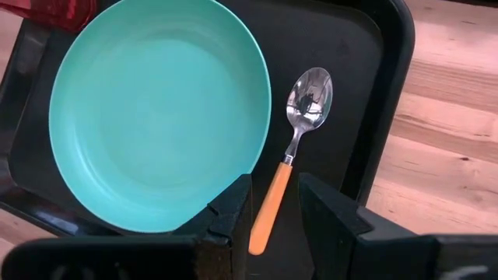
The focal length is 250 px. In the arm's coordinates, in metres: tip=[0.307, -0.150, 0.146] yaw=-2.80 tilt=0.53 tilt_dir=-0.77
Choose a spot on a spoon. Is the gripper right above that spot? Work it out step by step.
Spoon: at (299, 116)
Where the gripper would land: (301, 175)
Offset right in the image ≈ 0.001 m
Offset up in the image ≈ 0.058 m
Image right, in the arm's axes = (cos(yaw), sin(yaw)) = (cos(-2.80), sin(-2.80)) = (-0.942, -0.335)
Image up, in the arm's axes = (-sin(yaw), cos(yaw)) = (0.335, -0.942)
Move = offset right × image right + offset up × image up = 0.001 × (-0.942, -0.335) + 0.058 × (0.335, -0.942) = (0.018, -0.055) m
Target = tip + move = (0.307, -0.150) + (0.018, -0.055) = (0.325, -0.205) m
Length of the move = √(0.018² + (-0.055)²) = 0.058 m
Lined up (within 0.02 m)? 0.058 ≥ 0.02, so no
